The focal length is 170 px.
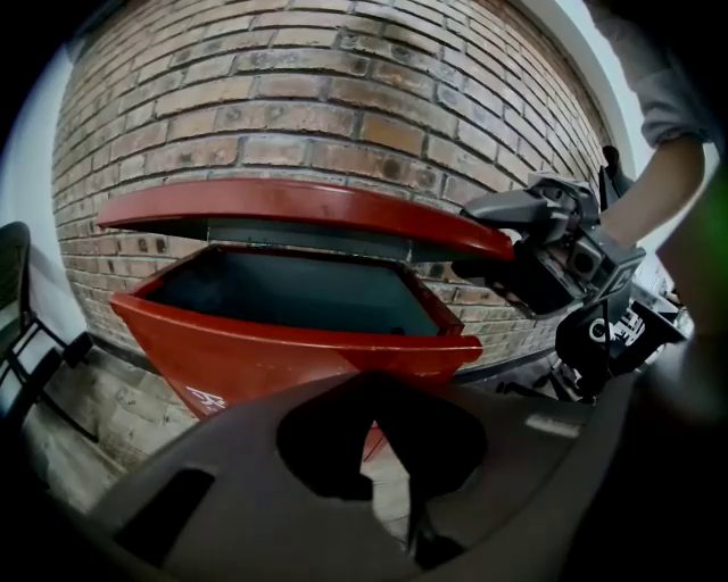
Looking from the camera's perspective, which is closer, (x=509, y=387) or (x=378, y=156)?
(x=378, y=156)

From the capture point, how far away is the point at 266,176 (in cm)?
23.0

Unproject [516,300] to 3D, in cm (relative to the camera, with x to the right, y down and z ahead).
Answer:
(15.3, 1.3, 14.2)

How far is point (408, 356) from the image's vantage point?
0.110 metres

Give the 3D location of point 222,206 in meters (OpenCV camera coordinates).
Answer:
(-0.093, -0.053, 0.085)

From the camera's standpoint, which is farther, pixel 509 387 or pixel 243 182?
pixel 509 387

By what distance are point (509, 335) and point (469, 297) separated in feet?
1.312

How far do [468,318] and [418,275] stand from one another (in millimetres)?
252

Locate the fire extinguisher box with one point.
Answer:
[284, 352]

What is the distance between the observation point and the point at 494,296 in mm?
455

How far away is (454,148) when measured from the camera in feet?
0.827

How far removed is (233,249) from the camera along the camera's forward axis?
0.231 metres

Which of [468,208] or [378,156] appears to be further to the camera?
[378,156]

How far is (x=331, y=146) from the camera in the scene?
0.227m

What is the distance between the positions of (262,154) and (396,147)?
224mm

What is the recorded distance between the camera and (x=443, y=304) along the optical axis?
181 mm

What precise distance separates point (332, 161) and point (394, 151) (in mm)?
106

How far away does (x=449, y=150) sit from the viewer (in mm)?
254
